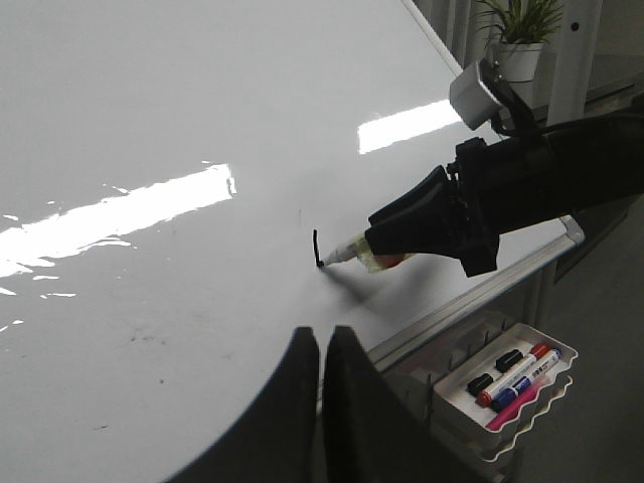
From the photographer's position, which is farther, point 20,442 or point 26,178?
point 26,178

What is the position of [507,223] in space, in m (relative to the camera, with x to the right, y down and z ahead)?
(0.124, 0.002, 0.335)

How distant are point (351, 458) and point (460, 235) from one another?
0.293 meters

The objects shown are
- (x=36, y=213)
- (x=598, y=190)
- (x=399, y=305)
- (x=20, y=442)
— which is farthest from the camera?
(x=399, y=305)

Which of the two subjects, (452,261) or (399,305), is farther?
(452,261)

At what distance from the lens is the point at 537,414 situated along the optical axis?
583 mm

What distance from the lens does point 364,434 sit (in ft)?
0.236

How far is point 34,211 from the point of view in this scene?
1.109ft

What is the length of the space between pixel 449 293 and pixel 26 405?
1.141ft

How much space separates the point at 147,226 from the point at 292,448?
0.327 m

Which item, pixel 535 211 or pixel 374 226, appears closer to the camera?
pixel 535 211

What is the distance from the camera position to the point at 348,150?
50.4 cm

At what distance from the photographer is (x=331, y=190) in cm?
46.8

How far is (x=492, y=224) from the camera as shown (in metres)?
0.334

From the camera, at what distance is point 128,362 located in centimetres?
31.9

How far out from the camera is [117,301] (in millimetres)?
334

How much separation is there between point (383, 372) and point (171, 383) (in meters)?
0.166

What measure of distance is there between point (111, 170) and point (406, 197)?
22.4 centimetres

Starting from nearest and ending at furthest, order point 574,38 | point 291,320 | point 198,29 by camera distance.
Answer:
point 291,320
point 198,29
point 574,38

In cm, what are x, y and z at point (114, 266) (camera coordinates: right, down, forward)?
(-14.4, 3.1, 34.5)

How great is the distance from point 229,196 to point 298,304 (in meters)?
0.106

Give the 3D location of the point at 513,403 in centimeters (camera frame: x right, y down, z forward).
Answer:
(21.8, 20.7, 57.2)

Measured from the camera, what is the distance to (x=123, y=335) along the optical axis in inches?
12.81
